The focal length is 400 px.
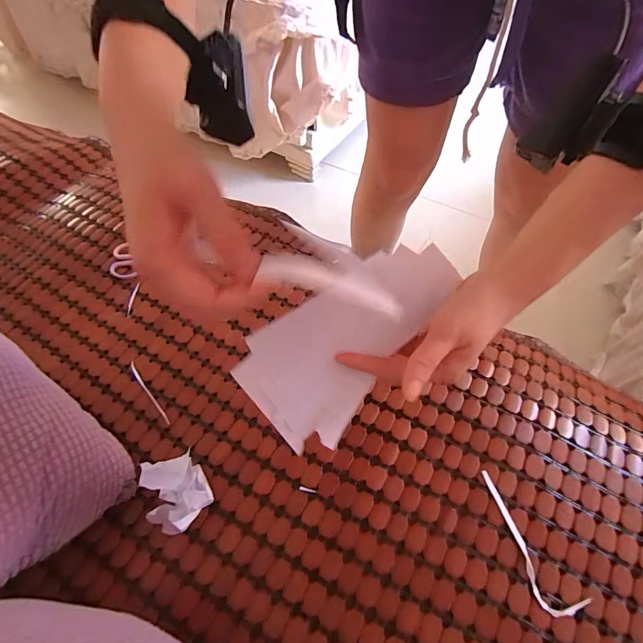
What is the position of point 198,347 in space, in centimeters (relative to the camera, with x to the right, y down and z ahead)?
(-14.6, 3.1, 47.2)

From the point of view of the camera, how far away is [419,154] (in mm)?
523

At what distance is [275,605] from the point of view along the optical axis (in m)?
0.332

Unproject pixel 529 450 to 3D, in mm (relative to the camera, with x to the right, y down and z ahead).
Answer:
(209, 129, 396)

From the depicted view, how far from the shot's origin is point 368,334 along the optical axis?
0.948ft

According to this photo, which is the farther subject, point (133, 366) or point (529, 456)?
point (133, 366)

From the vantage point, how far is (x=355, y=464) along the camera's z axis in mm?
395

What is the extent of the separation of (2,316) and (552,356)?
686 millimetres

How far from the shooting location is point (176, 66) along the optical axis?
0.761 ft

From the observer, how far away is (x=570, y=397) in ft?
1.441

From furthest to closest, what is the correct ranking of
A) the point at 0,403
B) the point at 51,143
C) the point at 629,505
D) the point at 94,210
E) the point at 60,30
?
1. the point at 60,30
2. the point at 51,143
3. the point at 94,210
4. the point at 629,505
5. the point at 0,403

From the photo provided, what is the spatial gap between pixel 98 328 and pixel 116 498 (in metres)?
0.216

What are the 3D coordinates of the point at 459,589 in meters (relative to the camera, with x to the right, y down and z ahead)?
(0.117, 0.229, 0.338)

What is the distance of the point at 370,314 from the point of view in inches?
11.42

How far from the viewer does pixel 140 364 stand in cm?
46.0

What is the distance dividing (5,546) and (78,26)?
1.584m

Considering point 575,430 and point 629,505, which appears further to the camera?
point 575,430

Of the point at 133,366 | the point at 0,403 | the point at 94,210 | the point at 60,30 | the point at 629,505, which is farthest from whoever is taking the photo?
the point at 60,30

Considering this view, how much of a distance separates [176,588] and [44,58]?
1.856m

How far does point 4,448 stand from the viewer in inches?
11.96

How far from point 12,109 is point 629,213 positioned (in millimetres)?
2208

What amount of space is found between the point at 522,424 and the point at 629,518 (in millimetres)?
117

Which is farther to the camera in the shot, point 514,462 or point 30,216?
point 30,216
